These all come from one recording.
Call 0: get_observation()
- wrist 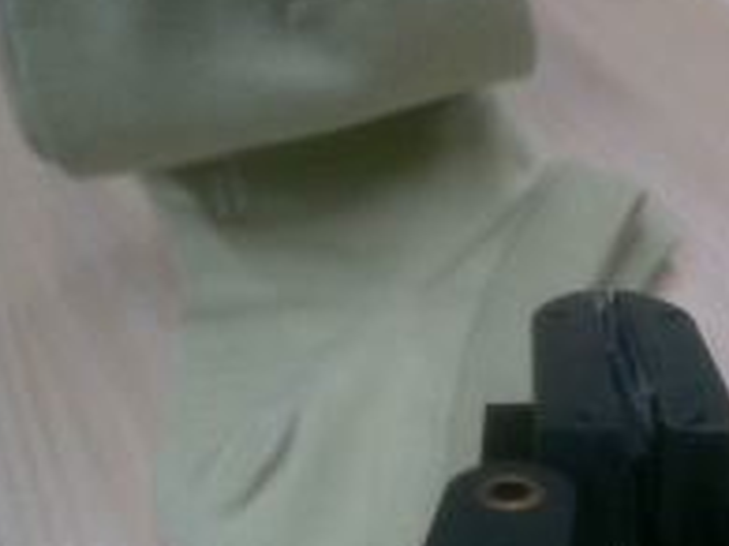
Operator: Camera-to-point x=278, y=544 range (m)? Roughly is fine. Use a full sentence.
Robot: From the viewpoint of this photo, point x=278, y=544 is 0.14 metres away.
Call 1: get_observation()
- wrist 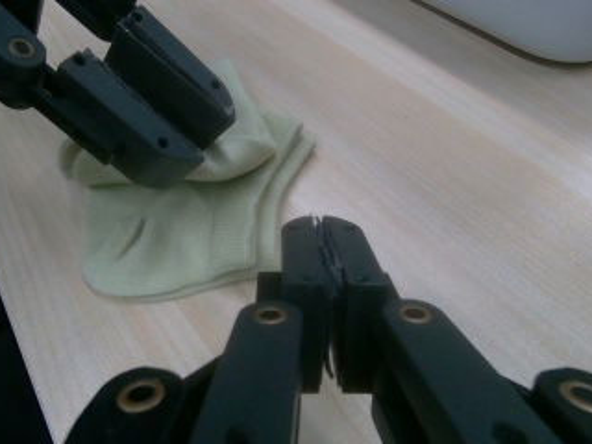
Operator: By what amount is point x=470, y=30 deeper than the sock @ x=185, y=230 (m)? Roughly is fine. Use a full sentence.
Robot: In this image, point x=470, y=30 is behind the sock @ x=185, y=230 by roughly 0.05 metres.
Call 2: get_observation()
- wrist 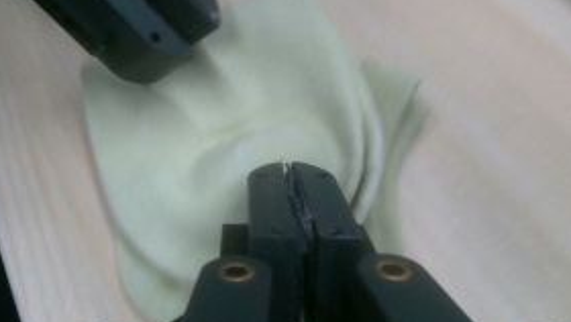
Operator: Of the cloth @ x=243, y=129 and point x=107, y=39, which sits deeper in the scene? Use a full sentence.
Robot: Measured from the camera, the farther of the cloth @ x=243, y=129 and point x=107, y=39 is the cloth @ x=243, y=129.
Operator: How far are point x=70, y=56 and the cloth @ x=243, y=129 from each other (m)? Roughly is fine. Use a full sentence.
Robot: The distance of point x=70, y=56 from the cloth @ x=243, y=129 is about 0.08 metres.
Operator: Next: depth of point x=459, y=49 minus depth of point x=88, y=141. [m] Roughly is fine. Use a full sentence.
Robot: The front-to-back separation from point x=88, y=141 back to point x=459, y=49 is 0.02 metres.
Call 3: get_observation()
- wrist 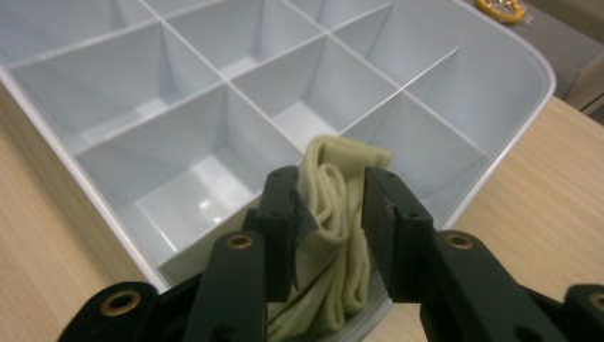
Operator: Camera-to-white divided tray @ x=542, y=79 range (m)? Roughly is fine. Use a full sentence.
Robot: The distance from the camera to the white divided tray @ x=542, y=79 is 0.18 metres.
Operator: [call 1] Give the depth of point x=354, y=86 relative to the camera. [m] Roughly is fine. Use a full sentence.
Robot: Measured from the camera, point x=354, y=86 is 0.19 metres away.
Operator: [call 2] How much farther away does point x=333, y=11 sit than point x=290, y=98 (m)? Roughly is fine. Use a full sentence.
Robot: Point x=333, y=11 is farther from the camera than point x=290, y=98 by 0.03 metres.
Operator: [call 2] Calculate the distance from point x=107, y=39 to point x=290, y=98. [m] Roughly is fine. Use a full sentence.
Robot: The estimated distance from point x=290, y=98 to point x=107, y=39 is 0.06 metres.
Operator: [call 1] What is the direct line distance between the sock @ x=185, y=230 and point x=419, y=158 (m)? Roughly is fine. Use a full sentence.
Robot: Taking depth into account, the sock @ x=185, y=230 and point x=419, y=158 are 0.10 metres apart.
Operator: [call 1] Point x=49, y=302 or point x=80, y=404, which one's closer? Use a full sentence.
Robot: Of point x=49, y=302 and point x=80, y=404, the one nearer the lens is point x=80, y=404.
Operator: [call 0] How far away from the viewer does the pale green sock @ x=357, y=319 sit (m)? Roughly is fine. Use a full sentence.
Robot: As far as I can tell, the pale green sock @ x=357, y=319 is 0.16 metres from the camera.
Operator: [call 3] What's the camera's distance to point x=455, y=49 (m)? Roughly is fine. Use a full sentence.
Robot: Point x=455, y=49 lies at roughly 0.22 metres from the camera.
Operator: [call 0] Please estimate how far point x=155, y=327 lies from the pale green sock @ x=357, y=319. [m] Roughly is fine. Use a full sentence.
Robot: The 3D distance between point x=155, y=327 and the pale green sock @ x=357, y=319 comes to 0.04 metres.
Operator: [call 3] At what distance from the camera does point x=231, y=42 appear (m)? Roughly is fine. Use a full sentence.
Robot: The camera is separated from point x=231, y=42 by 0.23 metres.
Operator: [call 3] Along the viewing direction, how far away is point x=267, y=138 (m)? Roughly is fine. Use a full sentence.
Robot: The photo places point x=267, y=138 at a depth of 0.17 metres.
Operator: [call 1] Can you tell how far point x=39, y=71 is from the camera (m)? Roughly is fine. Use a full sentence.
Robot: Relative to the camera, point x=39, y=71 sits at a depth of 0.09 metres.
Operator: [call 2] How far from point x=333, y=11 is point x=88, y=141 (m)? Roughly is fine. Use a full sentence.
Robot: The estimated distance from point x=333, y=11 to point x=88, y=141 is 0.10 metres.
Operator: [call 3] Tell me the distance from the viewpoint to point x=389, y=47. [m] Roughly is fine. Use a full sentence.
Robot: The z-distance from the camera to point x=389, y=47 is 0.26 metres.
